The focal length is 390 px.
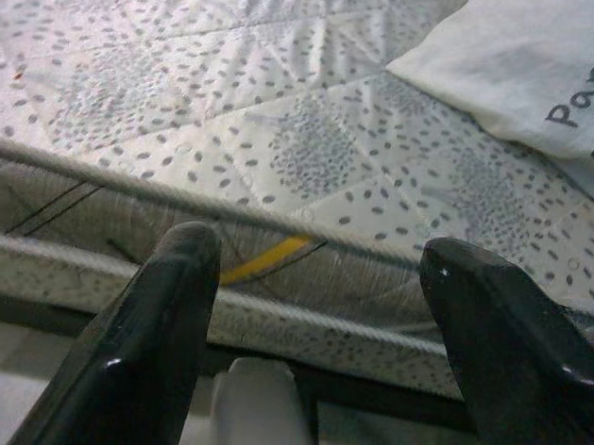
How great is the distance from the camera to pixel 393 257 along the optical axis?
0.250 m

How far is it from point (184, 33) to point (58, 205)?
0.600ft

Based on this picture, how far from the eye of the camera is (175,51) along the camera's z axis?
313mm

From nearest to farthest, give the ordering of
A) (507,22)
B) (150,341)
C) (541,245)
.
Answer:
(150,341)
(541,245)
(507,22)

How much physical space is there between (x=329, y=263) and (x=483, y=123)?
0.680 ft

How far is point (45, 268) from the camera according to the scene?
0.286 meters

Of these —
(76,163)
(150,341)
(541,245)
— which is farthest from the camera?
(541,245)

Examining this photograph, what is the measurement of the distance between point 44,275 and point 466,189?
33.5cm

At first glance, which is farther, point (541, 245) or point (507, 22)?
point (507, 22)

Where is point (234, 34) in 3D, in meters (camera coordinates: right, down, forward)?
(-0.055, -0.168, 0.342)

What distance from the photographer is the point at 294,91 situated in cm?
31.5

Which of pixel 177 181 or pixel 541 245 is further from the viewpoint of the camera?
pixel 541 245

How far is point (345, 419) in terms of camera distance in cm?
55.4

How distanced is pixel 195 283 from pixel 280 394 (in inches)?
8.14

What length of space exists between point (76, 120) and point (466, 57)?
0.319 metres

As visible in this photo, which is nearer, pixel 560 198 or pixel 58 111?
pixel 58 111

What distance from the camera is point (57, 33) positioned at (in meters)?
0.296

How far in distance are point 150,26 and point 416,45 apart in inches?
10.39

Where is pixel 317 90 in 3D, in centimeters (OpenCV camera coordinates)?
(1.8, -11.1, 32.3)

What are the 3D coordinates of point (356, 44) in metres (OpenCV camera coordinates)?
(0.059, -0.175, 0.377)

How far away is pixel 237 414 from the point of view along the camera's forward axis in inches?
9.51

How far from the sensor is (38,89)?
0.859ft

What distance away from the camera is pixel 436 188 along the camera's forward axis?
288 mm
